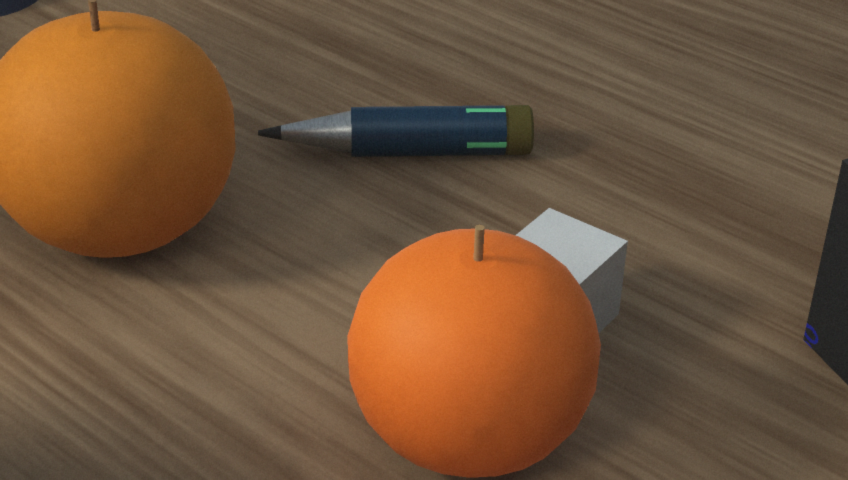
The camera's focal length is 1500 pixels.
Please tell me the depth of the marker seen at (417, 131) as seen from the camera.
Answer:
54.1 cm
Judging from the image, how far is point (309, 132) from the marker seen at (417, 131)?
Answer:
3.9 cm
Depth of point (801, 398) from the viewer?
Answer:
44.9 cm
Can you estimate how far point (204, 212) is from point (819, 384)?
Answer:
20.2 cm
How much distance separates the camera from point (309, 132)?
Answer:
54.4 cm
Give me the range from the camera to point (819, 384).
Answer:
45.4 cm
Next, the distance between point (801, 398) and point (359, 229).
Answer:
15.9 cm
